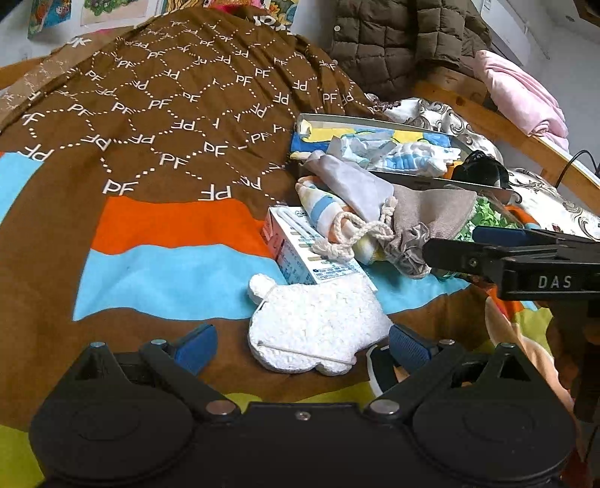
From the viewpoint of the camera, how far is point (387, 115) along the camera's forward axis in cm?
68.5

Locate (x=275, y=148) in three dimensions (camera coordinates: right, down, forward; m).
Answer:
(-0.046, -0.184, 0.438)

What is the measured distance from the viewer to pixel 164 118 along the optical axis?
1.095 ft

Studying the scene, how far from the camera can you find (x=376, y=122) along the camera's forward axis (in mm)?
538

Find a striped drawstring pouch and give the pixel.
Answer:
(337, 222)

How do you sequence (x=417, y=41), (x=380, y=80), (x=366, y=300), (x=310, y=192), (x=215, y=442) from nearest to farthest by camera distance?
(x=215, y=442), (x=366, y=300), (x=310, y=192), (x=417, y=41), (x=380, y=80)

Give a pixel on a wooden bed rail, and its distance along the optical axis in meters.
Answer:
[487,112], 0.532 meters

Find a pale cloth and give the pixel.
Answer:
(348,180)

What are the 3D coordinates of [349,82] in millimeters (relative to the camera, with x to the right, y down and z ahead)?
(114, -434, 586)

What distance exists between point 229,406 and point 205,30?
0.755m

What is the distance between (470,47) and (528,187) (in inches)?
25.23

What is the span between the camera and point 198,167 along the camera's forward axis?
0.291 meters

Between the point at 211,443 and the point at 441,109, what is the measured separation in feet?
2.563

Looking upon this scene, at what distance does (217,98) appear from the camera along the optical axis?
0.418m

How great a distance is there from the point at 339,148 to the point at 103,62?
46.3cm

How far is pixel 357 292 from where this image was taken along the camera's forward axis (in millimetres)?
200

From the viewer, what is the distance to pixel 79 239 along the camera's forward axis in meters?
0.159

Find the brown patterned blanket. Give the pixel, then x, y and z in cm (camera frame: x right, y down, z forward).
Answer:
(168, 112), at (-20.2, -22.2, 34.6)

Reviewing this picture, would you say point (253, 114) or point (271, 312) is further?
point (253, 114)

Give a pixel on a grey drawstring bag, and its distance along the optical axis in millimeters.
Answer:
(419, 225), 227 millimeters

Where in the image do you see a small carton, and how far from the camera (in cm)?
(300, 247), 23.4 cm

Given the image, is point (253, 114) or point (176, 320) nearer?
point (176, 320)

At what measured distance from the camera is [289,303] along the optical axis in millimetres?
173
